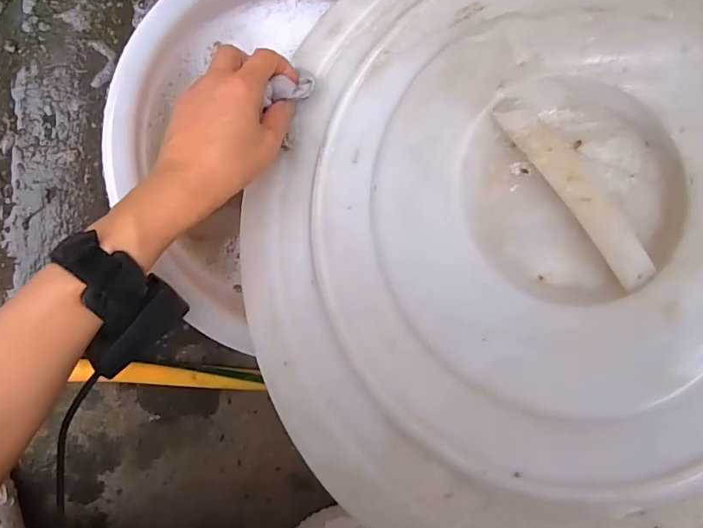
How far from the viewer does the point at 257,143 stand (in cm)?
33.0

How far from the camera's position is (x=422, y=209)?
0.335m

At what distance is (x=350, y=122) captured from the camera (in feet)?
1.243

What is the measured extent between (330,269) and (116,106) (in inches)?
7.49

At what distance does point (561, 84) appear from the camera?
31.2 cm

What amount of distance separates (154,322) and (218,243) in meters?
0.149

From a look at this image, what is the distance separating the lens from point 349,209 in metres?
0.368

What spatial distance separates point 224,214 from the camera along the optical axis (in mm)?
457

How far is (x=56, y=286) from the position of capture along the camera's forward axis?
24.1 cm

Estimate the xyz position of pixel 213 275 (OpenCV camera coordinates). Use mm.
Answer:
(-117, 9, 441)

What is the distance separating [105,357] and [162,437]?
243 mm

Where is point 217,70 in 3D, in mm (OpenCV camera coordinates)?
(-85, -134, 336)

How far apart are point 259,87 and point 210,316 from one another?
0.558 feet

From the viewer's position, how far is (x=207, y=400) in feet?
1.700

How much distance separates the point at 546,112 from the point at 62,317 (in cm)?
31.2

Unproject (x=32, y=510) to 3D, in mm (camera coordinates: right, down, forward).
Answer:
(-328, 250, 434)

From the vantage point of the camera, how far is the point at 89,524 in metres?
0.473
